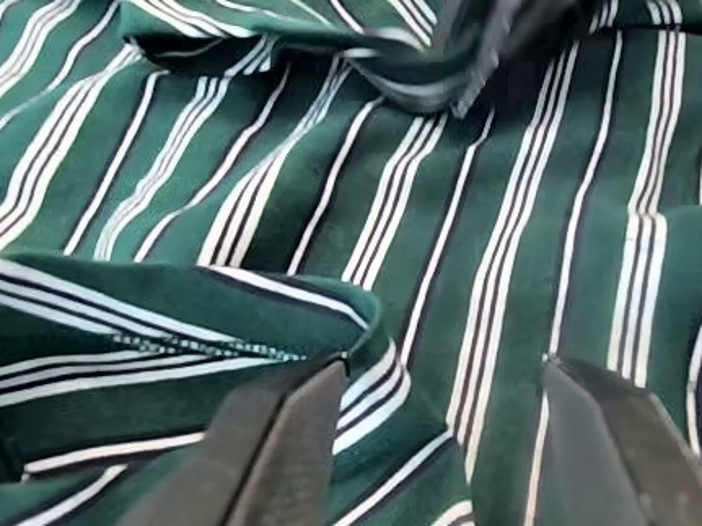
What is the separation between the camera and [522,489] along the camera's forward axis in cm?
10.9

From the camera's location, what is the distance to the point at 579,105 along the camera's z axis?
0.577 ft

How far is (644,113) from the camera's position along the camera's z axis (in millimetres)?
169

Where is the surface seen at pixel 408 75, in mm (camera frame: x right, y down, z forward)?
(20, -63, 176)

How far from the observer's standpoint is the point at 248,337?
5.02 inches

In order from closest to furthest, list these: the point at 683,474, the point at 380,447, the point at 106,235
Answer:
1. the point at 683,474
2. the point at 380,447
3. the point at 106,235

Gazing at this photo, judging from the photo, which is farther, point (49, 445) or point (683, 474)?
point (49, 445)

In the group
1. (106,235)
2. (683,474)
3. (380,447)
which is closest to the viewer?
(683,474)

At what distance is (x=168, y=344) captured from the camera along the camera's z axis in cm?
12.9

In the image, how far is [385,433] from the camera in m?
0.116

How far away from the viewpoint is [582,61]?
0.186 meters

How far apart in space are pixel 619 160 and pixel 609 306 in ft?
0.195

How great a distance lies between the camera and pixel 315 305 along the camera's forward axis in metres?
0.123

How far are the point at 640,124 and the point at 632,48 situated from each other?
3.9 cm

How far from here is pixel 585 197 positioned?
0.502ft

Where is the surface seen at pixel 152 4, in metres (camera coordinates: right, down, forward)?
(-0.070, -0.092, 0.203)

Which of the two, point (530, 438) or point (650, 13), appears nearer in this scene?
point (530, 438)

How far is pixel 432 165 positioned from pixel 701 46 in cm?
11.7

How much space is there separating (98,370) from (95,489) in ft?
0.091

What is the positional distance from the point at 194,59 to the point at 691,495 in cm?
20.4

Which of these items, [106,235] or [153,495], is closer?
[153,495]

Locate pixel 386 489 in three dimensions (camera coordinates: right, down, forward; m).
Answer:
(0.008, 0.053, 0.111)
